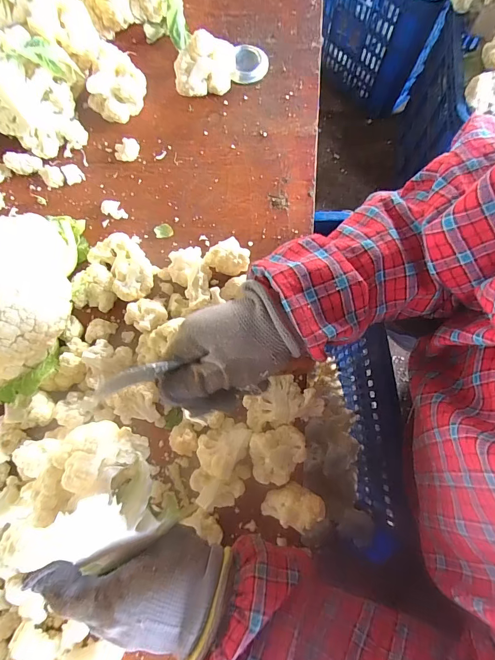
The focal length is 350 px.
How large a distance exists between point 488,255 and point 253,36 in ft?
1.650

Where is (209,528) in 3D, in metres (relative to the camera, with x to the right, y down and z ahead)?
(-0.037, 0.194, 0.346)

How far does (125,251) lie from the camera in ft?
1.351

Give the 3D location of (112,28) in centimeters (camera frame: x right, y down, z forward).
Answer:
(-18.7, -41.8, 49.2)

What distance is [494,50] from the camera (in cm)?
60.5

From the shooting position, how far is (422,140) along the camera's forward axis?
83.9cm

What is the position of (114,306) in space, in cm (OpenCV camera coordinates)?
(-16.1, -2.8, 42.8)

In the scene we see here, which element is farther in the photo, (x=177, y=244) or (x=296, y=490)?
(x=177, y=244)

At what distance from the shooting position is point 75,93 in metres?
0.471

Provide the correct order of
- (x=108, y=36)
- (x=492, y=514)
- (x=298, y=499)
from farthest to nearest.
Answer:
(x=108, y=36)
(x=298, y=499)
(x=492, y=514)

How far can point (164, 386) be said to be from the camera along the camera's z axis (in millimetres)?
250

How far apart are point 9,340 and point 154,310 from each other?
5.26 inches

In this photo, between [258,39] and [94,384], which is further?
[258,39]

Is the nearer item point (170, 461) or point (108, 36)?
point (170, 461)

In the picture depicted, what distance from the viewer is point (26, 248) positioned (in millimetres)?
360

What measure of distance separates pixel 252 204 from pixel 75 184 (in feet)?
0.770

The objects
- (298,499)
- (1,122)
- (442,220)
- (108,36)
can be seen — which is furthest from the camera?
(108,36)

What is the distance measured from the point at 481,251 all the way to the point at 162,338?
0.933ft

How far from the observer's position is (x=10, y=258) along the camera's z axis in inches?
13.38

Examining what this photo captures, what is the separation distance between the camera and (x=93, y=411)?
0.378 meters

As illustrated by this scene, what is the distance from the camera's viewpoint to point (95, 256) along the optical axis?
41.8 centimetres

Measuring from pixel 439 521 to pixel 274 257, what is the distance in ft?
0.737

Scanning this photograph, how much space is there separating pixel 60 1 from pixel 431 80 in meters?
0.754
